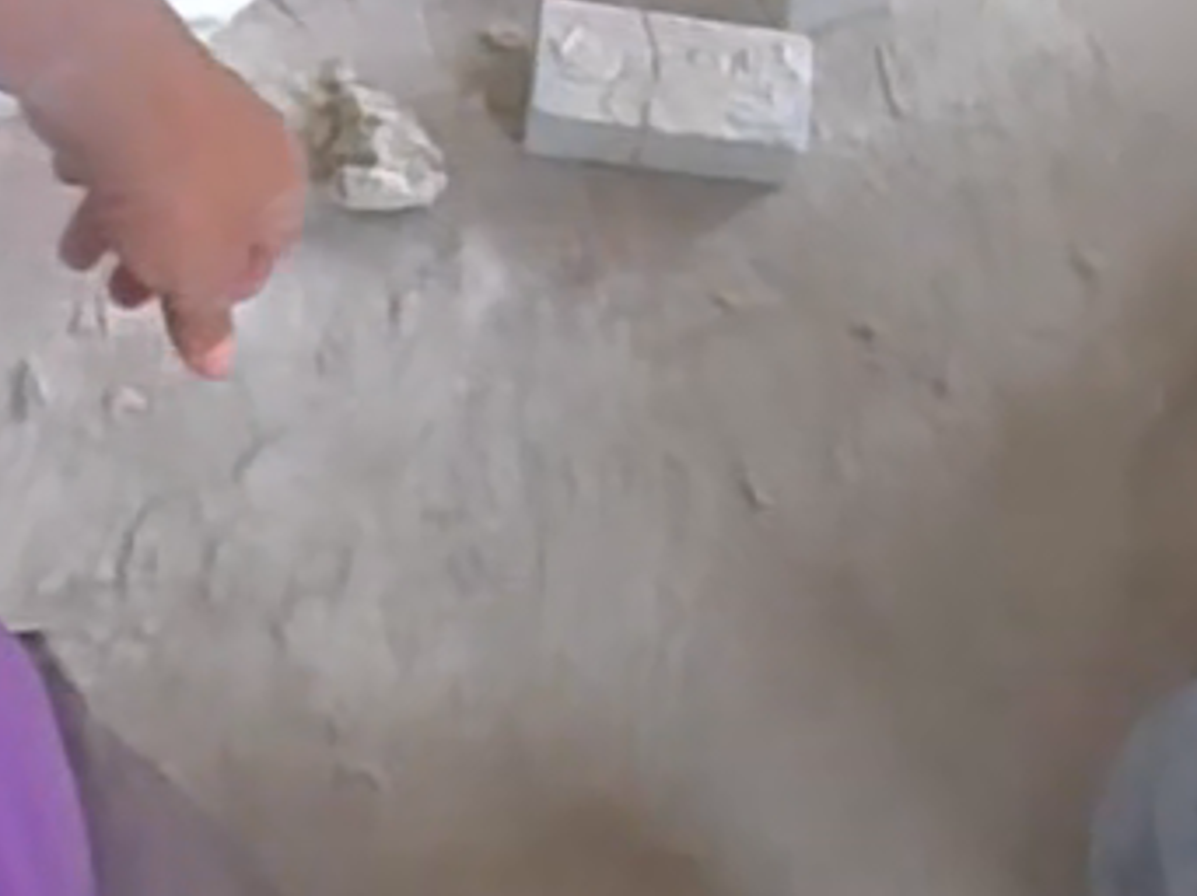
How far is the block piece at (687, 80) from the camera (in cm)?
149.7
